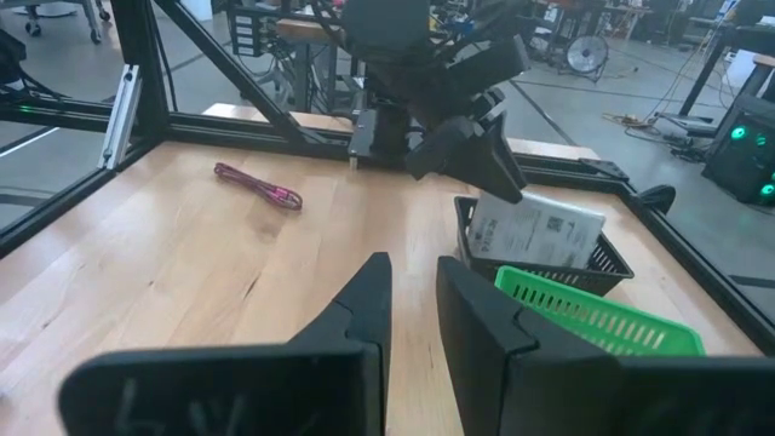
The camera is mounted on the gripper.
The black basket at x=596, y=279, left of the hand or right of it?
Right.
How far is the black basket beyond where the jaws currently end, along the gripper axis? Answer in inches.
Roughly 8.7 inches.
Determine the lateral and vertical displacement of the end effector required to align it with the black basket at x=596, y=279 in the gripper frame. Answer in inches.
7.2 inches to the right, 4.9 inches down.
